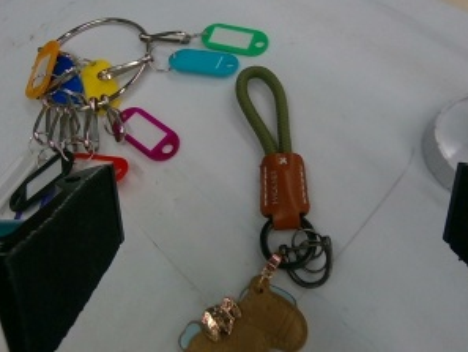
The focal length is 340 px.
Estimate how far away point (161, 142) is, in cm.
20.5
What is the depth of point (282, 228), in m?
0.169
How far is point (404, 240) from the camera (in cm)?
16.5
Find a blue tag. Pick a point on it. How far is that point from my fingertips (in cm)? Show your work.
Where the fingertips would meet: pixel (272, 182), depth: about 11.2 cm
Blue tag: pixel (200, 62), depth: about 22.6 cm
Ahead = object depth - fingertip depth = 22.6 - 11.2 = 11.4 cm
Right of the fingertips: about -3.8 cm
Down from the fingertips: about -7.2 cm
Total distance = sqrt(ahead^2 + right^2 + down^2) = sqrt(11.4^2 + (-3.8)^2 + (-7.2)^2) = 14.0 cm
